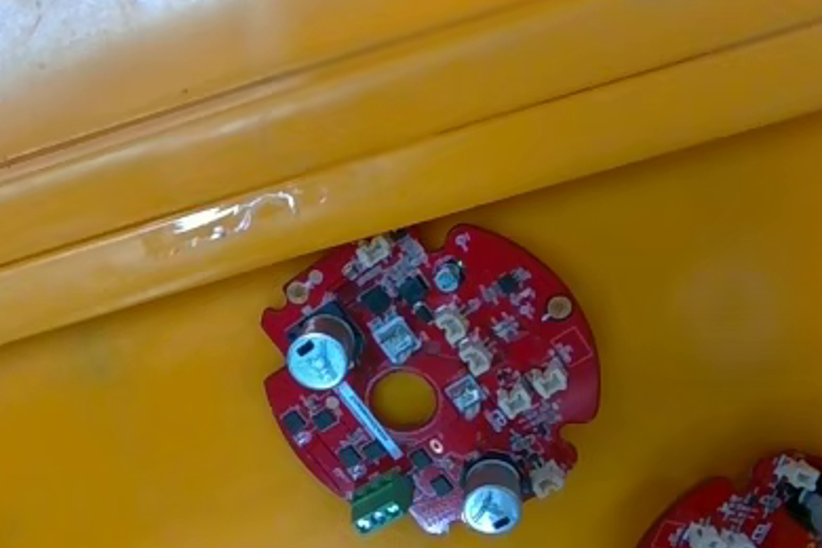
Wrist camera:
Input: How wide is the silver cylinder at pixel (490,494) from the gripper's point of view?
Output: 14 mm
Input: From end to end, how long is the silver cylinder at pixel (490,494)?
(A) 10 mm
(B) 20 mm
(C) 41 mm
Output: B
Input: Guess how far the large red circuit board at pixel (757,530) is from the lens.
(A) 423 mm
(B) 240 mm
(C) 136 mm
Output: B
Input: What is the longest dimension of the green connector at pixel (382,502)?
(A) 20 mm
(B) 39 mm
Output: A
